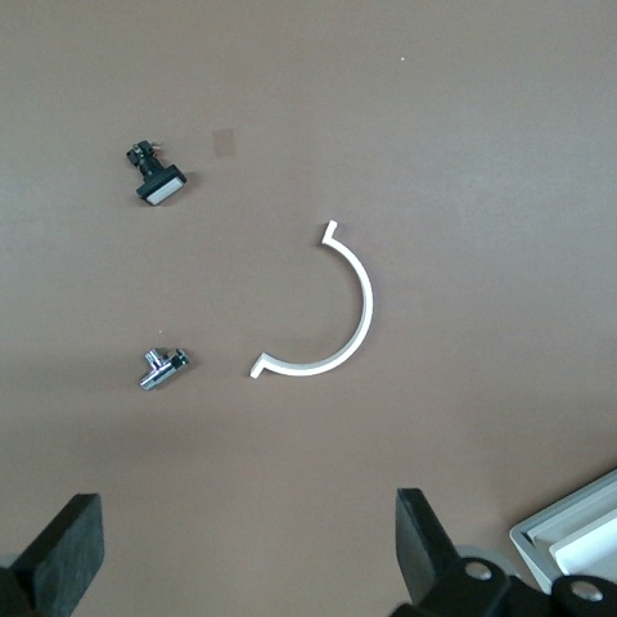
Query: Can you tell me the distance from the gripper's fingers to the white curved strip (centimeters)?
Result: 39.1
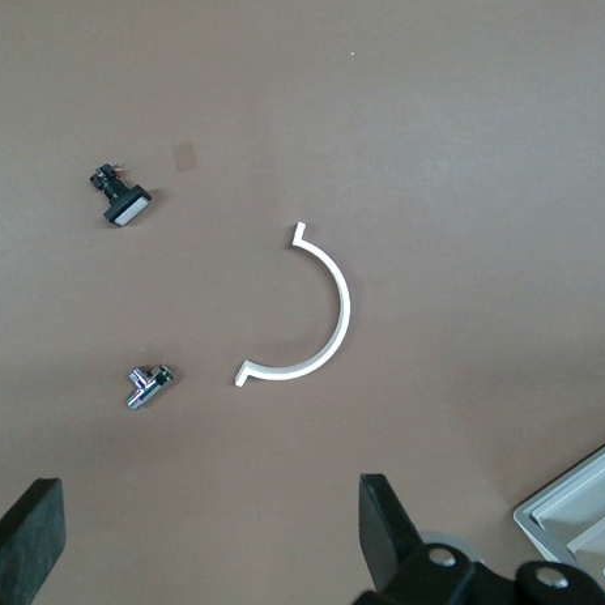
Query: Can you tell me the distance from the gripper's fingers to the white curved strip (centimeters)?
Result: 40.3
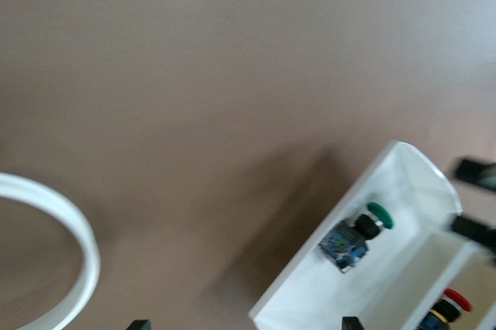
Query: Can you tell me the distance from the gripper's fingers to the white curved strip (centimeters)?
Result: 19.4
